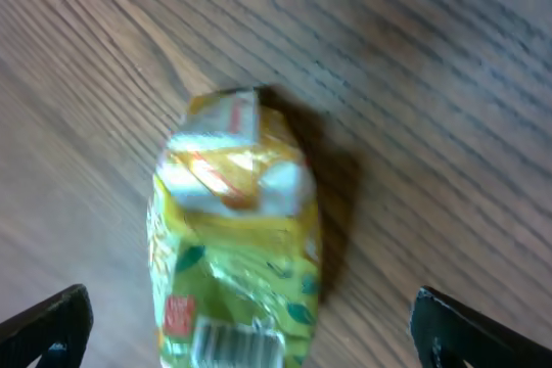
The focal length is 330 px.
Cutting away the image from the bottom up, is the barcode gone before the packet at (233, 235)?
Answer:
yes
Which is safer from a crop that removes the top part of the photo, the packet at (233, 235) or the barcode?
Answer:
the barcode
